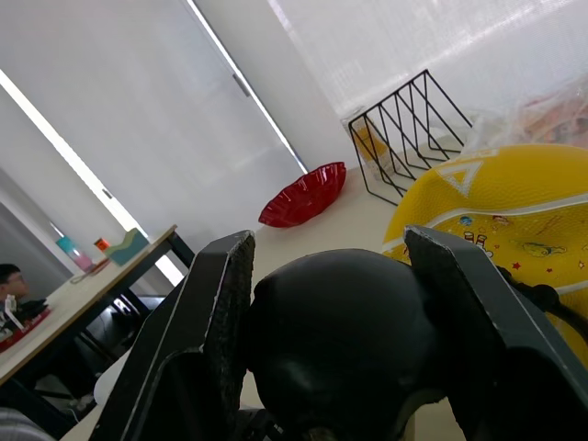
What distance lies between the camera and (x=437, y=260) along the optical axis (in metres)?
0.079

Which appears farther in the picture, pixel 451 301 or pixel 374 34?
pixel 374 34

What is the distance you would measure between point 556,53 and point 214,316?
29.11 inches

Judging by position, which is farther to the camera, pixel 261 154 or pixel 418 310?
pixel 261 154

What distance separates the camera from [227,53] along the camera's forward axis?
100.1 centimetres

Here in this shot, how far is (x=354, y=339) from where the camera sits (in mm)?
65

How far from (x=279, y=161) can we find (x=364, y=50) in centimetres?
44.5

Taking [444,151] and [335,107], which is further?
[335,107]

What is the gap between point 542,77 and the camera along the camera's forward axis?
61.2cm

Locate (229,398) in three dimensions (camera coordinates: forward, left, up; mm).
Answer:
(68, 13, -35)

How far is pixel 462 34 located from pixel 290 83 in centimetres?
42.5

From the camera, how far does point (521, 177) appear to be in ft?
0.657

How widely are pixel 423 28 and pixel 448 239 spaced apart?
0.729m

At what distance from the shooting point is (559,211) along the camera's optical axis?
0.191m

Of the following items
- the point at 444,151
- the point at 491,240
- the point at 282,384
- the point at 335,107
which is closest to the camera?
the point at 282,384

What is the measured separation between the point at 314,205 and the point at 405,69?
33.9 centimetres

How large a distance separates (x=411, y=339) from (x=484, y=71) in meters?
0.738

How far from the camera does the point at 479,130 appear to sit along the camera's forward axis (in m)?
0.490

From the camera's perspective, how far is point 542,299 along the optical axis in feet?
0.605

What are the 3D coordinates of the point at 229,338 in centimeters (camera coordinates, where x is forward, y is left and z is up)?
(7.1, 1.3, -2.4)

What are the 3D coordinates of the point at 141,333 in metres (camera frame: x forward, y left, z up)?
(0.063, 0.027, -0.020)

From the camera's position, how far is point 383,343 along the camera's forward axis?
6.4 cm

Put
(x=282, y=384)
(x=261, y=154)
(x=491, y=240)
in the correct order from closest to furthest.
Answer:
(x=282, y=384) → (x=491, y=240) → (x=261, y=154)
